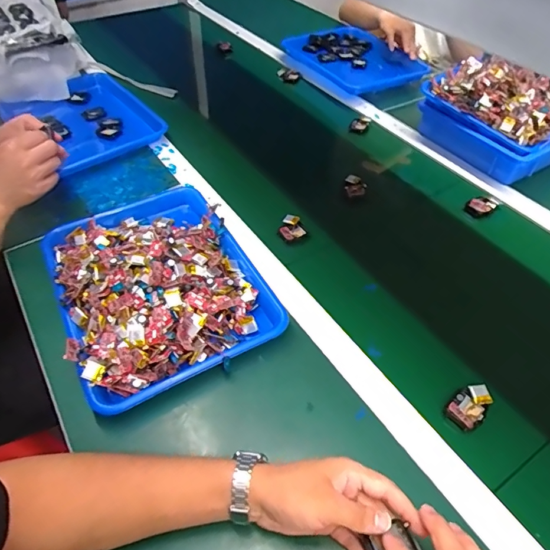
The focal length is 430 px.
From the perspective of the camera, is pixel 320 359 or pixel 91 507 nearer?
pixel 91 507

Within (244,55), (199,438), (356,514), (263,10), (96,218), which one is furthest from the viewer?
(263,10)

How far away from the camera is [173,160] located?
789 millimetres

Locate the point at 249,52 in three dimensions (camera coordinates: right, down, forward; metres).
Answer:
(-0.063, -0.557, 1.072)

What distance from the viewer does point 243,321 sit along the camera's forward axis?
534 mm

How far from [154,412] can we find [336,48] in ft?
3.139

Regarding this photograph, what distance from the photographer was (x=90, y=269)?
55.4 centimetres

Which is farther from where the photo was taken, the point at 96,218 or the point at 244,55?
the point at 244,55

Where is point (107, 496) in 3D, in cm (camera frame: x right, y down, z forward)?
(-14.3, 18.9, 36.4)

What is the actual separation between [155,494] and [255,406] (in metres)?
0.147

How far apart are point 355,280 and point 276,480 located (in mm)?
302

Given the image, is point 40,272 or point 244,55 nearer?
point 40,272

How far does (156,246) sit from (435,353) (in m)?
0.392

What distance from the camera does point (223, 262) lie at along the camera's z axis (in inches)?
23.08

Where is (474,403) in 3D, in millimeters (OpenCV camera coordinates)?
(222, 143, 476)

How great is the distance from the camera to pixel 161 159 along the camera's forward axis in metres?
0.783

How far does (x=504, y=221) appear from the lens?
2.263 ft

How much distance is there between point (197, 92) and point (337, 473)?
140.5 centimetres

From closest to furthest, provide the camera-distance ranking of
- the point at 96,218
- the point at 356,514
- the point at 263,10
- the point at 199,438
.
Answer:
the point at 356,514, the point at 199,438, the point at 96,218, the point at 263,10

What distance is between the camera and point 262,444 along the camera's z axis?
0.468m

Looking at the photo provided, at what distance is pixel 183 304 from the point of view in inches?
20.12

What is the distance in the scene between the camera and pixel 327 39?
1.070 m

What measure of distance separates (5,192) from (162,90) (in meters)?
0.488
